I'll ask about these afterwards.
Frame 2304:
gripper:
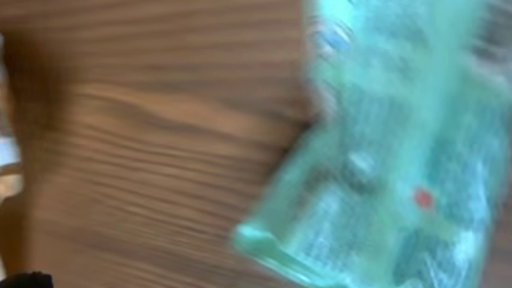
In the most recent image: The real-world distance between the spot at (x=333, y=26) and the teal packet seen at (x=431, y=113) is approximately 4.3 cm.
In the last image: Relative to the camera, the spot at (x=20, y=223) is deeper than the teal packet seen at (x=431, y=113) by 10.7 cm.
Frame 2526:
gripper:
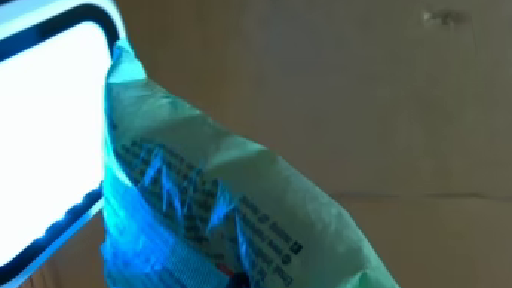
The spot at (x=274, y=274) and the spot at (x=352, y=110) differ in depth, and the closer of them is the spot at (x=274, y=274).
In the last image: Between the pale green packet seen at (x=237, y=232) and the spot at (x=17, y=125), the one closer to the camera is the pale green packet seen at (x=237, y=232).
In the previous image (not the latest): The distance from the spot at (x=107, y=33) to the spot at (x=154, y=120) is 4.3 cm.
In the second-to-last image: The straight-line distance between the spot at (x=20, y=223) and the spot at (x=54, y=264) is 2.9 cm.
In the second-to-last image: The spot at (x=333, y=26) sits 16.0 cm from the camera.
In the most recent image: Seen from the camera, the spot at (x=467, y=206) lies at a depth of 27.4 cm.
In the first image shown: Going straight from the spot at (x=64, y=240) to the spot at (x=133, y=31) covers 11.5 cm.
